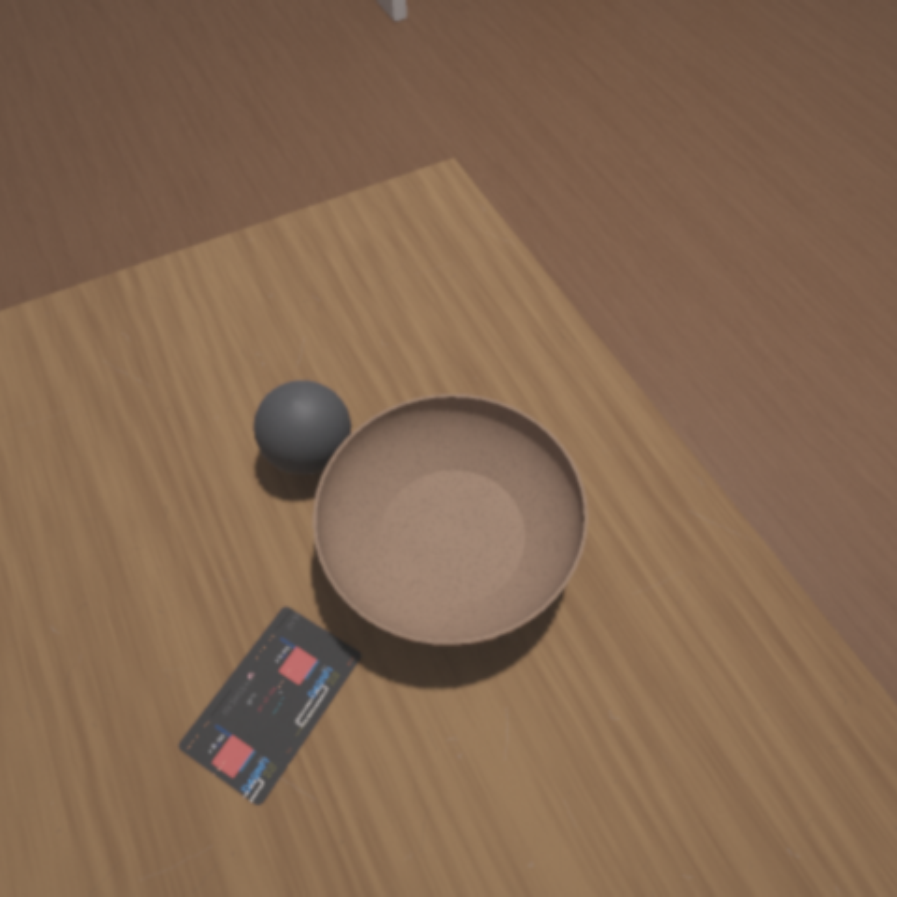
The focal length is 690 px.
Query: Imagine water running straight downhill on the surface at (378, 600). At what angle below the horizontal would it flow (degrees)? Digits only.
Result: 44
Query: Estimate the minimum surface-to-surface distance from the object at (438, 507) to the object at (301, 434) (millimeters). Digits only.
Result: 8
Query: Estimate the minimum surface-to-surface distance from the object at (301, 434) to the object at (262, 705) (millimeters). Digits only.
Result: 76
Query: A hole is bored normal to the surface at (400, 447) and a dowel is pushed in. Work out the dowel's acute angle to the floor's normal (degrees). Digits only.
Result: 45
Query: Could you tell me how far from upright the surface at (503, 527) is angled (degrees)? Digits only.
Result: 90
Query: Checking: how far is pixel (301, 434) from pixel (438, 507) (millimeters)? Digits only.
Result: 90
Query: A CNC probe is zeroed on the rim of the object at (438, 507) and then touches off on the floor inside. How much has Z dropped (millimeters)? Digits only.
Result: 37
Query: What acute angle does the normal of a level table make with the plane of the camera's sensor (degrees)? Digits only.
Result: 60
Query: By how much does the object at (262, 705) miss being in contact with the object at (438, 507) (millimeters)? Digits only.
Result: 29
